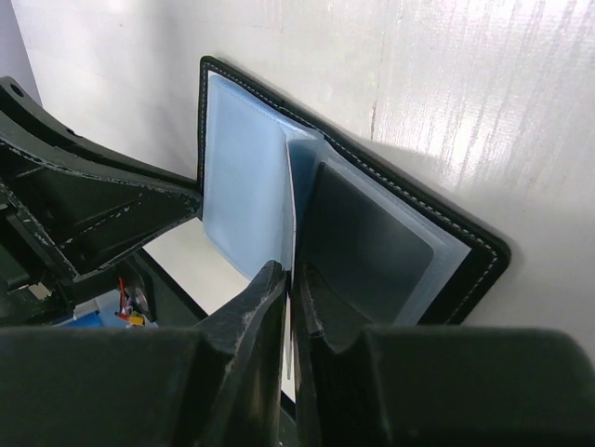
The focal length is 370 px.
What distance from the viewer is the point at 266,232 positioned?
0.179 metres

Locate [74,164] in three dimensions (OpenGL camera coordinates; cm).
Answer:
(-10.9, 2.8, -17.8)

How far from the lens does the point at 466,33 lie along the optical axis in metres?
0.095

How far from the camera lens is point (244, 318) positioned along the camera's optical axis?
0.274ft

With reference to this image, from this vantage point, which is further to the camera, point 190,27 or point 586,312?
point 190,27

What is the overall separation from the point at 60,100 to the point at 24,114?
0.301 metres

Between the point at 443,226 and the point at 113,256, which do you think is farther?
the point at 113,256

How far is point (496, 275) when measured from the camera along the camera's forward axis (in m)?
0.106

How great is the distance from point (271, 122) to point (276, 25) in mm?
37

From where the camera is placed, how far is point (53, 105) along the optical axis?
46.9 cm

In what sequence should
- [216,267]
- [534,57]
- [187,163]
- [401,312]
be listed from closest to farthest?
1. [534,57]
2. [401,312]
3. [187,163]
4. [216,267]

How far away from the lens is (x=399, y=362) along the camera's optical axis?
0.102 feet

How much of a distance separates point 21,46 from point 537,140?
656mm

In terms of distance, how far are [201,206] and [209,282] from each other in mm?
77

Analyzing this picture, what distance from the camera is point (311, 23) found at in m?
0.131

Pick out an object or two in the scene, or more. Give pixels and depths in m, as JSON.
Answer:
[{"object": "dark card", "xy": [367, 240], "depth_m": 0.135}, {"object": "thin translucent inner panel", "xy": [246, 186], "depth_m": 0.179}]

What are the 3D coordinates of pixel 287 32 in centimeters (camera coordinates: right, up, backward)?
(-0.3, 7.3, -14.0)

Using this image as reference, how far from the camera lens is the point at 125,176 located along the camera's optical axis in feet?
0.645
